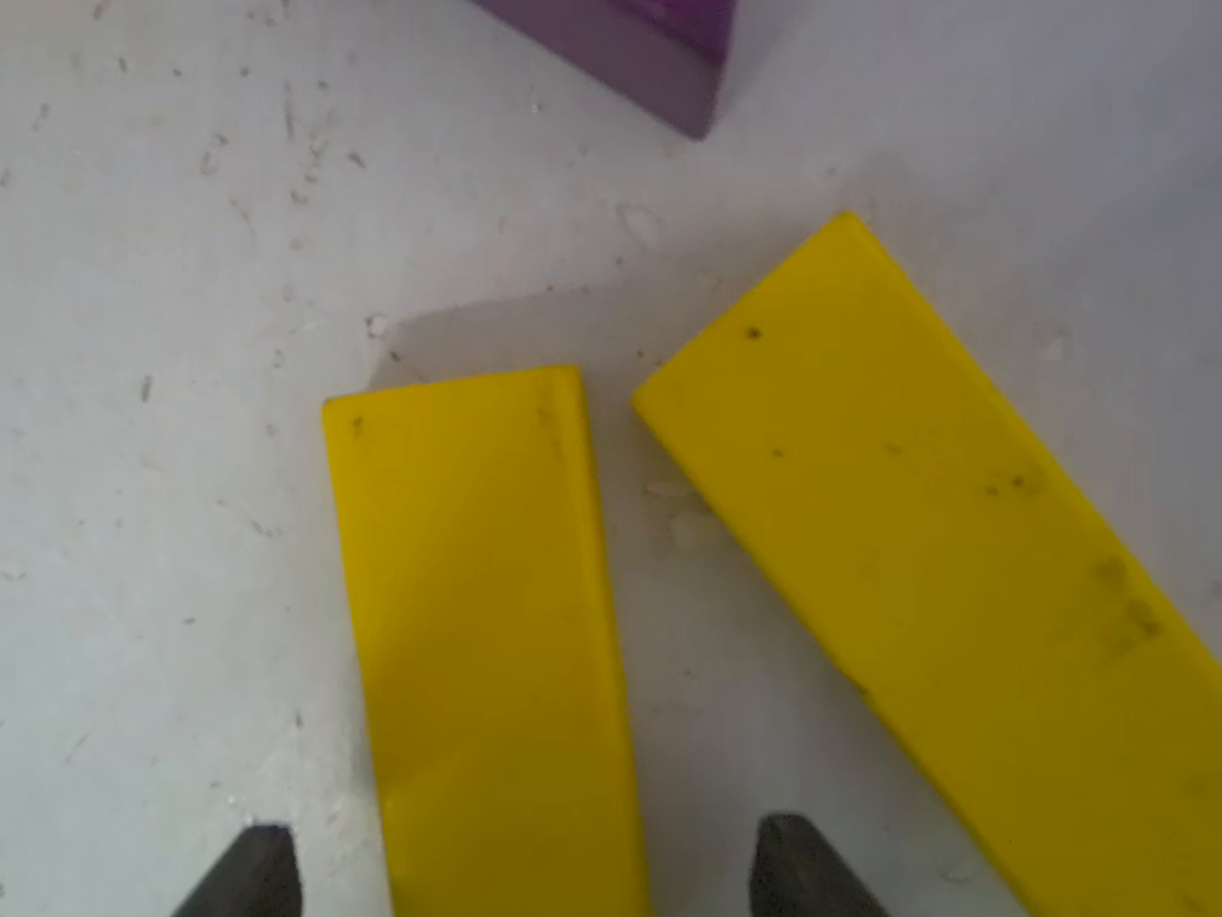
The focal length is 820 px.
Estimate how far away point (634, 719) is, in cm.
10.9
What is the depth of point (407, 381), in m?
0.110
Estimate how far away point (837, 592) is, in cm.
8.9
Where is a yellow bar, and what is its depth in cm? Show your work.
Location: (503, 699)
Opposite edges: (376, 788), (633, 752)
Size in pixels = sqrt((633 - 376)^2 + (788 - 752)^2) = 260 px
Actual size ≈ 3.1 cm
Distance = focal length * actual size / size in pixels = 820 * 3.1 / 260 = 9.8 cm
